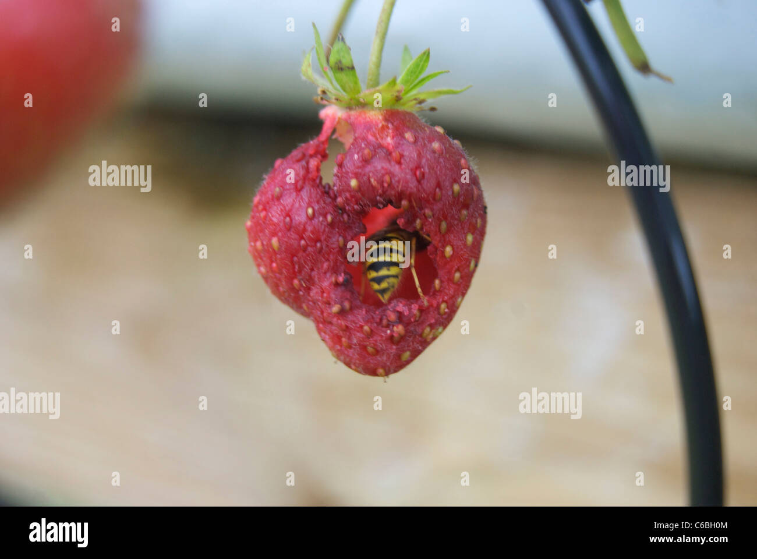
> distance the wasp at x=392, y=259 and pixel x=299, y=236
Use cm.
1.3cm
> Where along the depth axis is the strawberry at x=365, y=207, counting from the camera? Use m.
0.135m
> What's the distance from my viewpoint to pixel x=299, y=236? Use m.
0.137m
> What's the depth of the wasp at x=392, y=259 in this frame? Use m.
0.135m
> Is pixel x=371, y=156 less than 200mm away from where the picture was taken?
yes
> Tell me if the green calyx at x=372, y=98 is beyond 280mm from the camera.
no
